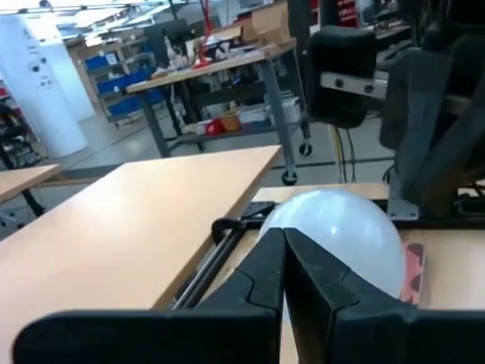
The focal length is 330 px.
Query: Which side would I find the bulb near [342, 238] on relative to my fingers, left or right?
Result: The bulb near [342, 238]? right.
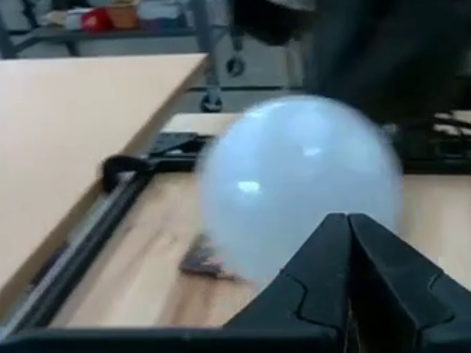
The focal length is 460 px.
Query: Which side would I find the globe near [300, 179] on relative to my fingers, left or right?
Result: The globe near [300, 179]? left.
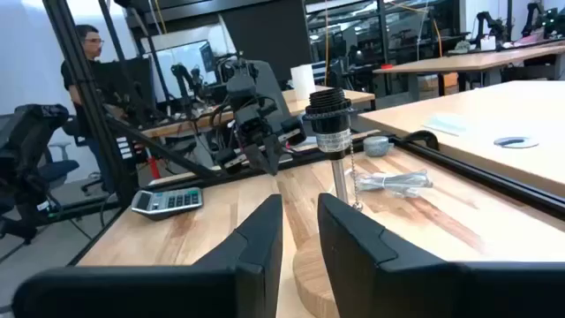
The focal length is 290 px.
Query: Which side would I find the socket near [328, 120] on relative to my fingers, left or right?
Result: The socket near [328, 120]? right.
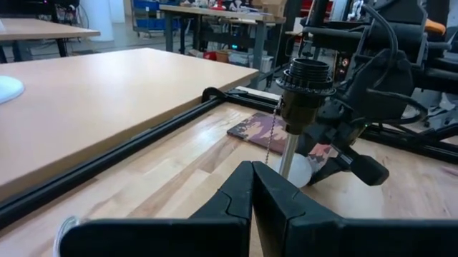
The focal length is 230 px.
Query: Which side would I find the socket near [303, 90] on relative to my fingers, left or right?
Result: The socket near [303, 90]? right.
